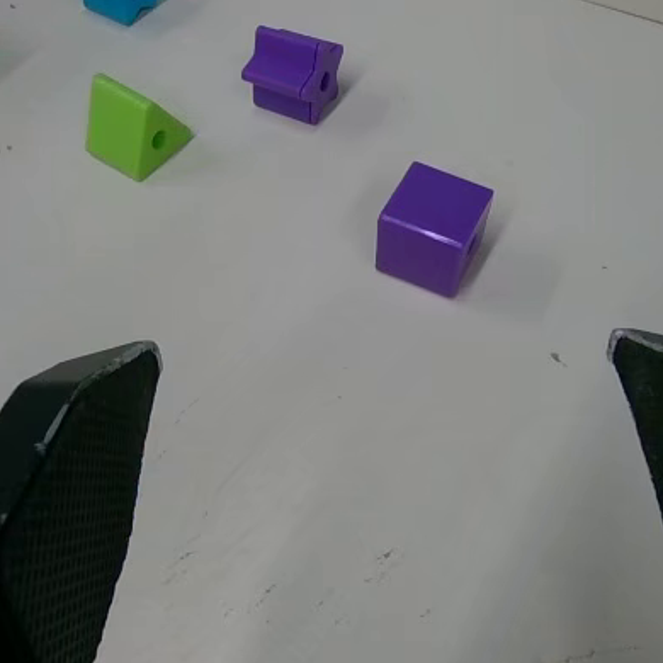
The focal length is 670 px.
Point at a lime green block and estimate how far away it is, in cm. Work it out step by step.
Location: (136, 135)
Edges: (91, 110), (170, 156)
Span in the image = sqrt((170 - 91)^2 + (156 - 110)^2) = 91 px
Physical span ≈ 3.5 cm
Depth = focal length * physical span / span in the image = 670 * 3.5 / 91 = 25.8 cm
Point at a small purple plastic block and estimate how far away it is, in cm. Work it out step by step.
Location: (430, 228)
Edges: (410, 280), (450, 176)
Span in the image = sqrt((450 - 410)^2 + (280 - 176)^2) = 111 px
Physical span ≈ 3.6 cm
Depth = focal length * physical span / span in the image = 670 * 3.6 / 111 = 21.7 cm
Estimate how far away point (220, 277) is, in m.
0.225
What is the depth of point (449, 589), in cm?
16.6
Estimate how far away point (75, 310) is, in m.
0.219
